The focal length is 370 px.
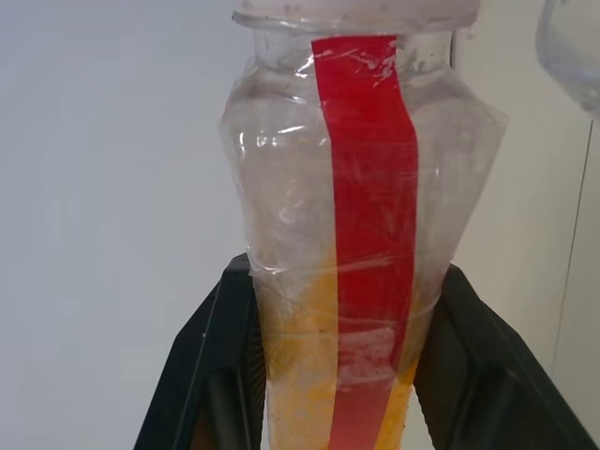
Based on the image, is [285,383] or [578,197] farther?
[578,197]

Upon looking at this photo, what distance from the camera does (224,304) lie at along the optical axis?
6.7 centimetres

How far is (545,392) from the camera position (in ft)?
0.200

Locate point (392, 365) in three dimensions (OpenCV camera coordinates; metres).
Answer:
(0.017, 0.026, 0.070)

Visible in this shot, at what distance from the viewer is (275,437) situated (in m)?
0.084

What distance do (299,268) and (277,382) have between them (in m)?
0.027

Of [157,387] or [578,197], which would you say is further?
[578,197]

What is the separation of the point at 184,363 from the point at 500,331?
2.13 inches

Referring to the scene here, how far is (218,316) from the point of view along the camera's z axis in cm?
6.5

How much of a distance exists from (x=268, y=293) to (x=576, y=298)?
237mm

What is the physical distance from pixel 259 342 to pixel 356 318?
0.019 metres

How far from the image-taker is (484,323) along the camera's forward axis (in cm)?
6.4

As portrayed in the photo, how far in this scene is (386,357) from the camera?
0.069 metres

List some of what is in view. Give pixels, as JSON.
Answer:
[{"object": "red label strip", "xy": [361, 188]}]

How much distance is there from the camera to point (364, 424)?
7.6 centimetres

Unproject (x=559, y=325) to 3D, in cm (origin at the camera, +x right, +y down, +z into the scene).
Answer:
(16.1, 6.3, 22.9)

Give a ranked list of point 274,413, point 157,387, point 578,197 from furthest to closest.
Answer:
point 578,197
point 274,413
point 157,387

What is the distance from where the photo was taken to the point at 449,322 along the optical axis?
0.207ft
